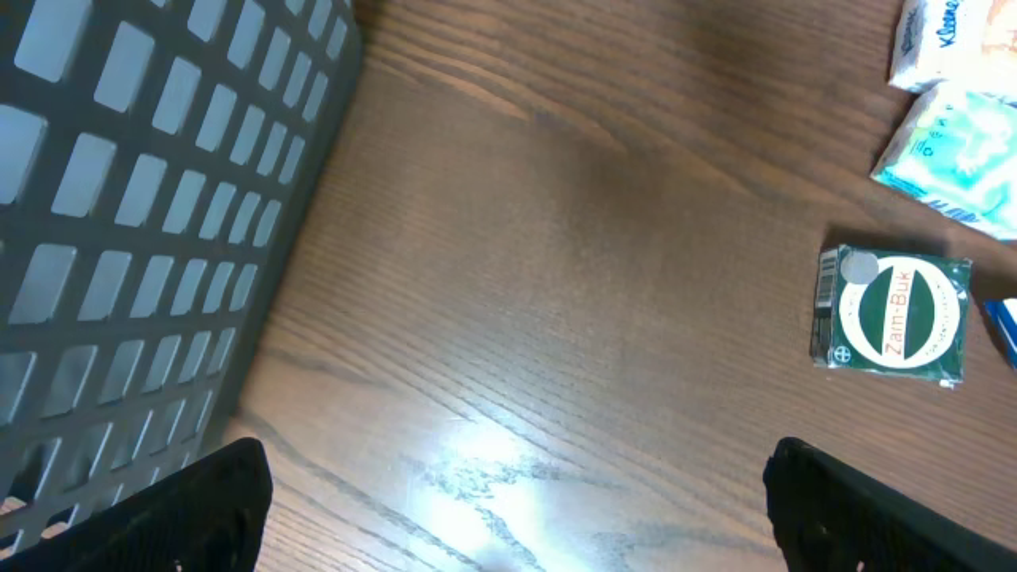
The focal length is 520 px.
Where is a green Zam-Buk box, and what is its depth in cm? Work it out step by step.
Pixel: (892, 294)
Opposite edges: (884, 373), (898, 253)
Span in pixels = sqrt((898 - 884)**2 + (373 - 253)**2) = 121 px
Real span ~ 6.0 cm
Depth = focal length * real span / span in pixels = 520 * 6.0 / 121 = 25.8 cm
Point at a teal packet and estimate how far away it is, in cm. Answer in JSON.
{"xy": [947, 161], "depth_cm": 25.2}
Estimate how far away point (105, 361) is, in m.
0.190
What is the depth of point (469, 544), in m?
0.302
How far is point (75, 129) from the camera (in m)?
0.149
